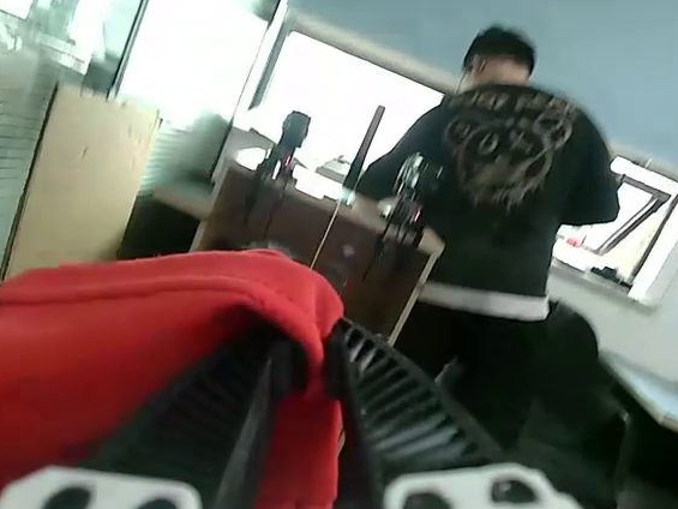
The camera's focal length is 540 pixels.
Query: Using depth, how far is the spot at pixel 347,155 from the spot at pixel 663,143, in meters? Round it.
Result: approx. 1.26 m
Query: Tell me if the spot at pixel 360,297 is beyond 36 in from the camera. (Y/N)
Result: Y
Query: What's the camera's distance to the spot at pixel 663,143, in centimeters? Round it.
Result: approx. 213 cm
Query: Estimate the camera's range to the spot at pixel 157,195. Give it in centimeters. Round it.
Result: approx. 171 cm
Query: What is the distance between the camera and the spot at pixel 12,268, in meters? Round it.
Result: approx. 1.31 m
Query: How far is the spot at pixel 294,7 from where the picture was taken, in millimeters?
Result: approx. 2188 mm
